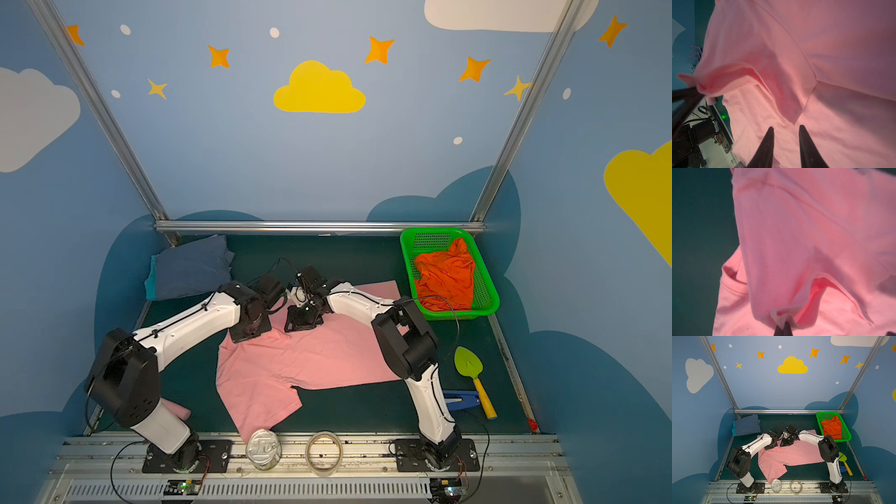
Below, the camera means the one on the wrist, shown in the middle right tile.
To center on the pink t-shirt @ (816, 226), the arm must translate right.
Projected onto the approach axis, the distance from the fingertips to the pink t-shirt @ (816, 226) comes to 0.088 m.
